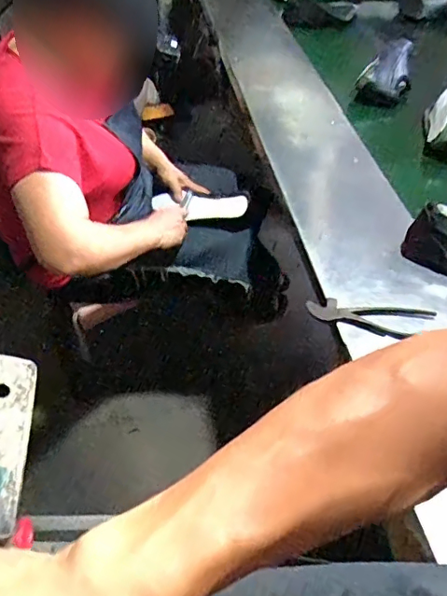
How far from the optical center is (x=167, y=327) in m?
1.339

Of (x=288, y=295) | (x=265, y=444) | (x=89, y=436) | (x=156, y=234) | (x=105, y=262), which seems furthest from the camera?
(x=89, y=436)

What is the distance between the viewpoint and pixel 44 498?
145.6 centimetres

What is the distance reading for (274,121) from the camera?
58.66 inches

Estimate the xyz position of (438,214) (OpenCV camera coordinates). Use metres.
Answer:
(0.359, -0.142, 0.903)

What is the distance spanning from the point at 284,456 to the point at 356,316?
1.980 feet

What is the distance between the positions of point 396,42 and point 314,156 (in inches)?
26.76

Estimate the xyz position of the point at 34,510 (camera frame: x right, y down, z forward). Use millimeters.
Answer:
(-508, 570, 1440)

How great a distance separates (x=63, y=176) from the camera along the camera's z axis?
87.8 cm

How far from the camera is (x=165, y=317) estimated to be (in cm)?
131.9

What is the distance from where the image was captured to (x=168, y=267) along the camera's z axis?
3.937 ft

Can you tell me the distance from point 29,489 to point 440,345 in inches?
54.93

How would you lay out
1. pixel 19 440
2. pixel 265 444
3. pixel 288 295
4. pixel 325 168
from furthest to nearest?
pixel 325 168 > pixel 288 295 > pixel 19 440 > pixel 265 444

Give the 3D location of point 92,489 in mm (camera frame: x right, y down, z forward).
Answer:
(-366, 533, 1502)

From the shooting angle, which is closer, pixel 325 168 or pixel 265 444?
pixel 265 444

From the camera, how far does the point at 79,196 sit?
91.5cm

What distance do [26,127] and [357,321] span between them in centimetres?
62.6

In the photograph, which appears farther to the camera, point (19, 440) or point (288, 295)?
point (288, 295)

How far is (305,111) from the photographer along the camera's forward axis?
4.605ft

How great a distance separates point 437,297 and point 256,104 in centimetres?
79.4

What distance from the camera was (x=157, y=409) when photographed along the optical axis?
4.887 ft

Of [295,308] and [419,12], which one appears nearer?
[295,308]

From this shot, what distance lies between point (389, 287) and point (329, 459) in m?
0.692
